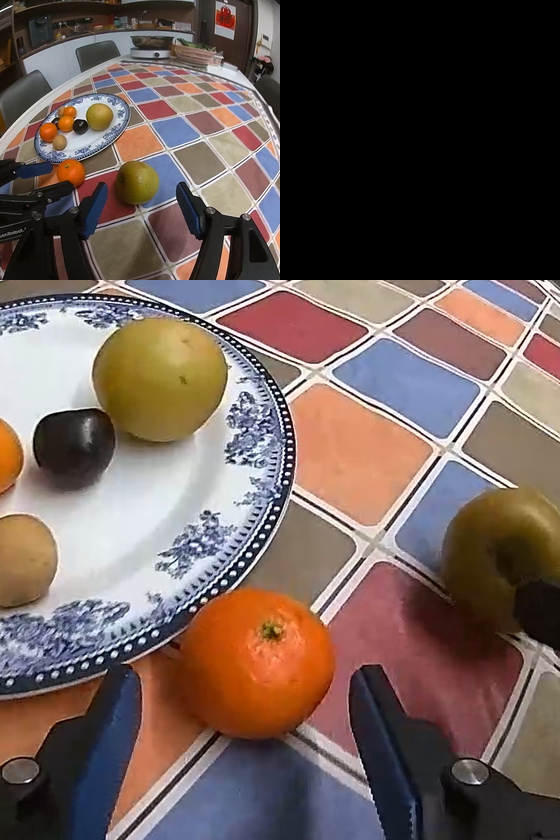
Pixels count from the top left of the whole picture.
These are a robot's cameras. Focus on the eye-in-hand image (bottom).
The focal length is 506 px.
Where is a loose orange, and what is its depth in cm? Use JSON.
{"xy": [257, 664], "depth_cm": 11.6}
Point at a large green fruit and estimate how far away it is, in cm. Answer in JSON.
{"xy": [503, 558], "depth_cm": 14.2}
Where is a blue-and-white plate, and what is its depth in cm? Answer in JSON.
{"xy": [171, 558], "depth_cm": 15.6}
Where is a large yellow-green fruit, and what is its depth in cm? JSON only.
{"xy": [160, 378], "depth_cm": 16.3}
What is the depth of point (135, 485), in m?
0.18
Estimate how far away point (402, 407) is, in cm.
23.3
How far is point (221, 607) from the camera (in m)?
0.13
